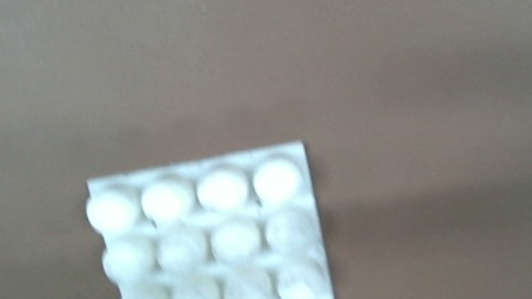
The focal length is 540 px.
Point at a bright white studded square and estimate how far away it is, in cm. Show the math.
Position in the image: (214, 258)
Edges: (115, 284), (324, 246)
Size in pixels = √((324 − 115)² + (284 − 246)²) = 212 px
True size ≈ 12.6 cm
Distance from the camera = focal length × true size ÷ size in pixels = 540 × 12.6 ÷ 212 = 32.1 cm
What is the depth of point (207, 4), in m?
0.287
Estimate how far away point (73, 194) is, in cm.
31.5
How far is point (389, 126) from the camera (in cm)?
30.2
